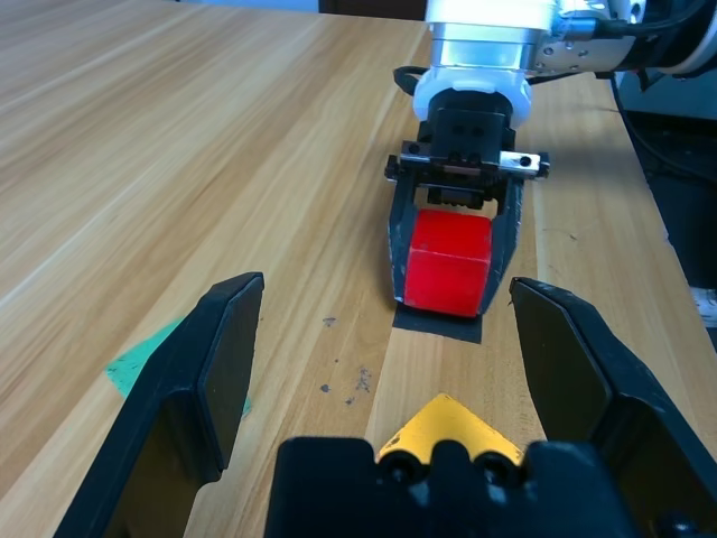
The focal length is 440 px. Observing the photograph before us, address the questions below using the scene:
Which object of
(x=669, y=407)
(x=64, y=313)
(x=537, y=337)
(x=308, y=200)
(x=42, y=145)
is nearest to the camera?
(x=669, y=407)

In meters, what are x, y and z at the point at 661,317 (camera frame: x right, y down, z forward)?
(0.168, 0.026, 0.246)

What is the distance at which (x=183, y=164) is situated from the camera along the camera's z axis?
366 mm

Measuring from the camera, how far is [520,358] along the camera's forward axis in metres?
0.227

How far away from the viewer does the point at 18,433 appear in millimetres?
196

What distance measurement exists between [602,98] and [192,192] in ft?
1.391

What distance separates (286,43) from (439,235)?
1.609 feet

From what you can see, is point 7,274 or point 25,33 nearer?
point 7,274

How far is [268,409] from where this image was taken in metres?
0.206

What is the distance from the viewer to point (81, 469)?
0.185 meters

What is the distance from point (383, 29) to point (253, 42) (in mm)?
187

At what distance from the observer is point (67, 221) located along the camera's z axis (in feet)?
1.015

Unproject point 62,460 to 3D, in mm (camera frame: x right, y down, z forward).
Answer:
(-128, 81, 188)

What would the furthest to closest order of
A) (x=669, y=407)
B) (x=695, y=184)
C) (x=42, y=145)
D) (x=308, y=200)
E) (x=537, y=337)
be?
1. (x=695, y=184)
2. (x=42, y=145)
3. (x=308, y=200)
4. (x=537, y=337)
5. (x=669, y=407)

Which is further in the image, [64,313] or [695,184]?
[695,184]

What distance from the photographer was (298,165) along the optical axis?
0.365 m

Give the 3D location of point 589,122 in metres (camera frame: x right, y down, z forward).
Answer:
(0.221, -0.143, 0.426)

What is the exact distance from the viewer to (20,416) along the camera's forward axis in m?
0.202

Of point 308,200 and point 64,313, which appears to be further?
point 308,200

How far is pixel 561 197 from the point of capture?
0.333m

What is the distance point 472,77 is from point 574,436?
0.218 meters

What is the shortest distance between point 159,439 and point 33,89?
0.573 meters

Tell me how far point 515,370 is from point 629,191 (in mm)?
209
